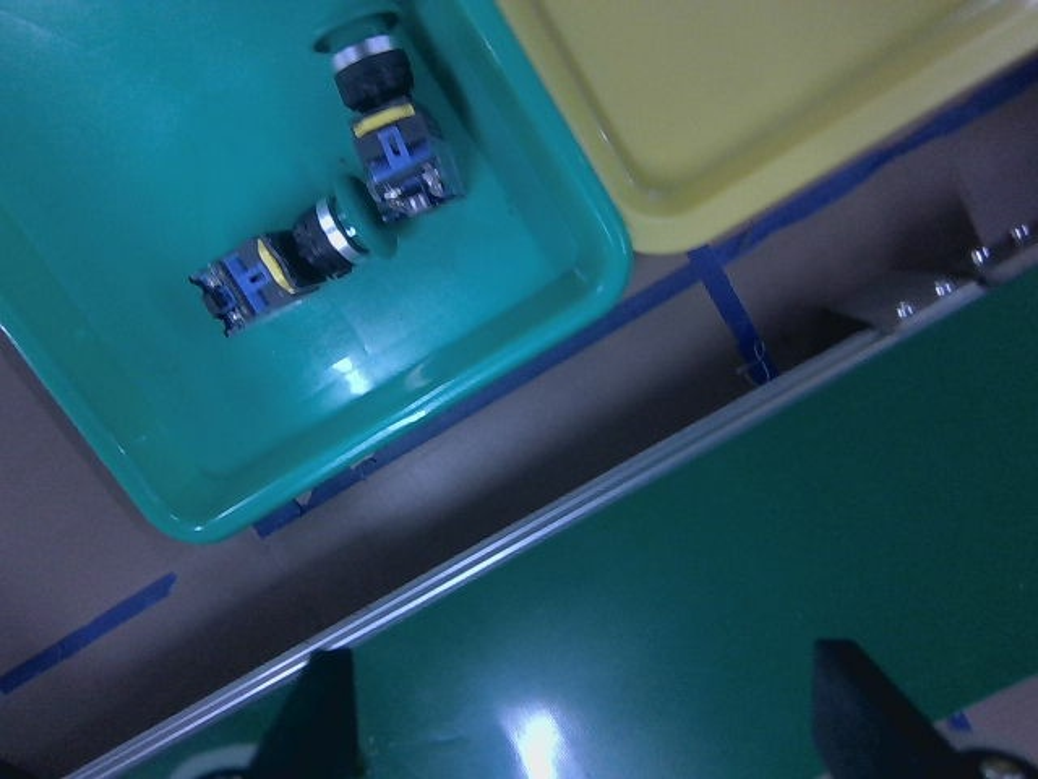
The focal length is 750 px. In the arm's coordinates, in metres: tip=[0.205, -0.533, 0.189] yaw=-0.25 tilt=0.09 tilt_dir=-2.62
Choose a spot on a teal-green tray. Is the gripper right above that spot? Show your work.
Teal-green tray: at (171, 130)
Going straight down, the gripper lands at: (576, 440)
Gap right in the image ~ -0.173 m
Gap up in the image ~ 0.141 m
Image right, in the arm's axes = (cos(yaw), sin(yaw)) = (cos(-0.25), sin(-0.25)) = (0.969, -0.247)
Image up, in the arm's axes = (-sin(yaw), cos(yaw)) = (0.247, 0.969)
Move = gap right * image right + gap up * image up = -0.173 * (0.969, -0.247) + 0.141 * (0.247, 0.969) = (-0.133, 0.179) m
Goal = tip + move = (0.205, -0.533) + (-0.133, 0.179) = (0.072, -0.354) m
Length of the move = sqrt((-0.133)**2 + 0.179**2) = 0.223 m
Lined up (within 0.02 m)? 0.223 >= 0.02, so no
